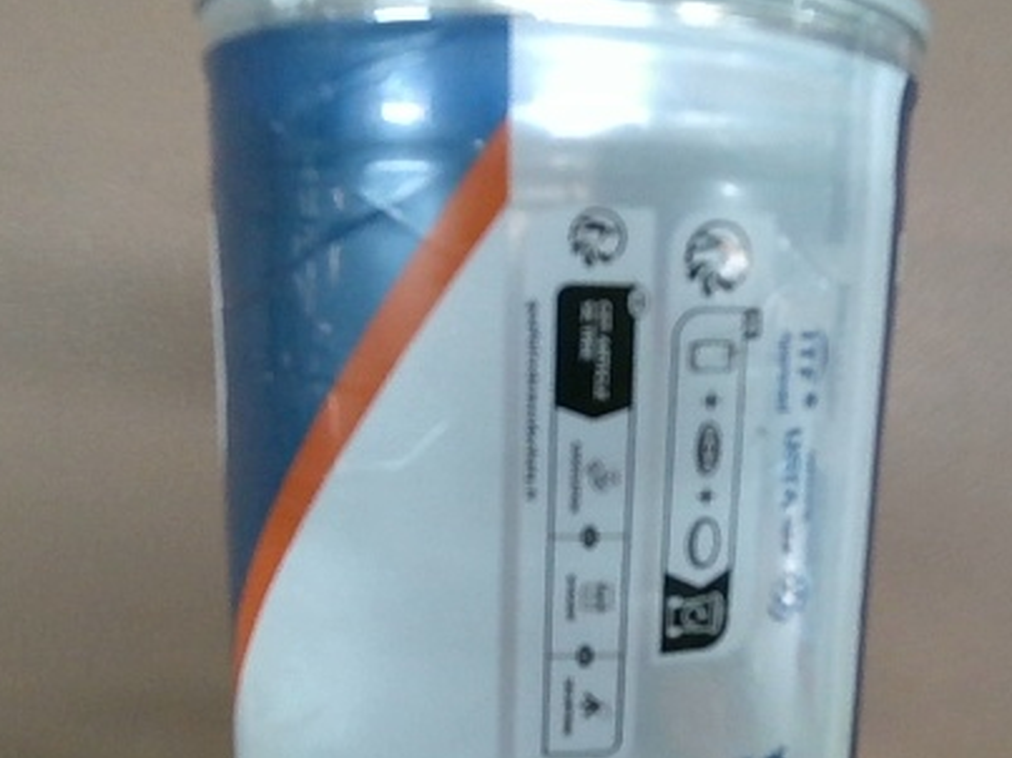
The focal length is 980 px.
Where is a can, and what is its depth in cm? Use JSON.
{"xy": [556, 169], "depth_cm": 8.6}
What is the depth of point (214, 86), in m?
0.097
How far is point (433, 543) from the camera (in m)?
0.091
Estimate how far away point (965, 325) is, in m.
0.240
